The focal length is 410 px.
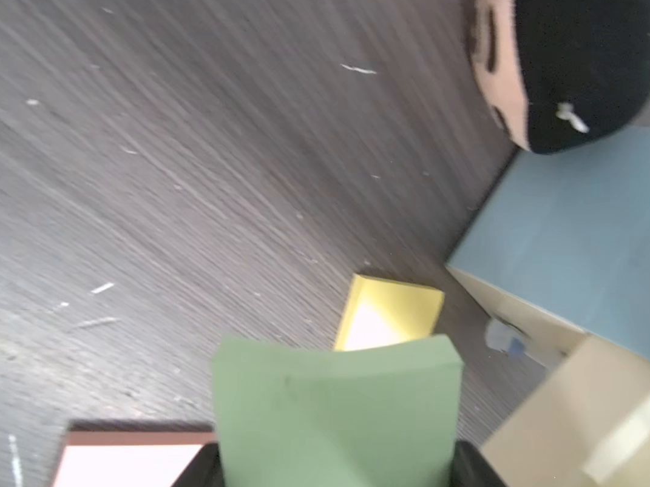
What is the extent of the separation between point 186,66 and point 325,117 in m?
0.078

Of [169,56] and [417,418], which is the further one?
[169,56]

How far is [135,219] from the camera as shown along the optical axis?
19.5cm

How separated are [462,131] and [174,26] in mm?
197

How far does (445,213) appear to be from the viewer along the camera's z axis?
11.81 inches

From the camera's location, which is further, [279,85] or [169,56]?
[279,85]

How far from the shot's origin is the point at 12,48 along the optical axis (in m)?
0.156

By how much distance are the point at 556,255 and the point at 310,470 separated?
0.227 metres

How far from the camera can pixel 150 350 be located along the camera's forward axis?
21.4 cm

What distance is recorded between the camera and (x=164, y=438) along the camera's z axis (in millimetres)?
228

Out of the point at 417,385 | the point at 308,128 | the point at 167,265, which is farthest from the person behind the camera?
the point at 308,128

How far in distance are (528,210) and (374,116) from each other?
0.124 metres

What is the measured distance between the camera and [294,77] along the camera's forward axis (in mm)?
216

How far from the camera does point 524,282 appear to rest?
253mm

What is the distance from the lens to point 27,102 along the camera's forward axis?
0.163m

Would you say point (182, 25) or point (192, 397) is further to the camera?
point (192, 397)

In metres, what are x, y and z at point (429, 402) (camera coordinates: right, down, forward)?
(0.019, 0.027, 0.076)

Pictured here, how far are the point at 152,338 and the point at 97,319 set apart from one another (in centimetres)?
2.8

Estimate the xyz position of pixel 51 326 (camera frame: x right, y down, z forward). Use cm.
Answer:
(-12.6, 3.6, 18.8)

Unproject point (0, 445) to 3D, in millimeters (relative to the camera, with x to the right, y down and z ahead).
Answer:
(-150, 87, 190)

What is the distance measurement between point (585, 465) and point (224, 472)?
0.191 meters

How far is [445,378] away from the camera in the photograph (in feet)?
0.248

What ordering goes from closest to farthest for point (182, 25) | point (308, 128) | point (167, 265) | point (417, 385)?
point (417, 385)
point (182, 25)
point (167, 265)
point (308, 128)
